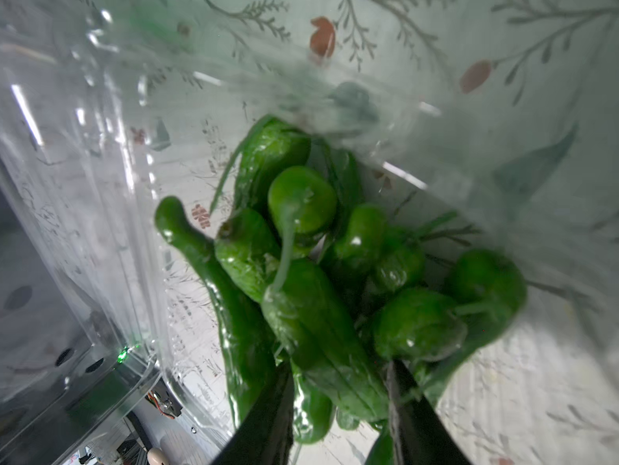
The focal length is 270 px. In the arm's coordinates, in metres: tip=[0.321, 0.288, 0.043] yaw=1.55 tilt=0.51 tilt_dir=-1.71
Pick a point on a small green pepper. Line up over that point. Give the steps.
Small green pepper: pixel (246, 248)
Going straight down, the gripper lands at: (345, 376)
Gap right in the image ≈ -0.031 m
Gap up in the image ≈ 0.043 m
Image right, in the arm's axes = (cos(yaw), sin(yaw)) = (cos(1.55), sin(1.55)) = (0.021, 1.000)
Image up, in the arm's axes = (-sin(yaw), cos(yaw)) = (-1.000, 0.021)
Move = gap right · image right + gap up · image up = -0.031 · (0.021, 1.000) + 0.043 · (-1.000, 0.021) = (-0.044, -0.030) m
Target = tip + move = (0.321, 0.288) + (-0.044, -0.030) = (0.277, 0.258) m
Length of the move = √((-0.044)² + (-0.030)²) = 0.053 m
Lined up before moving (within 0.02 m)? 0.053 ≥ 0.02, so no
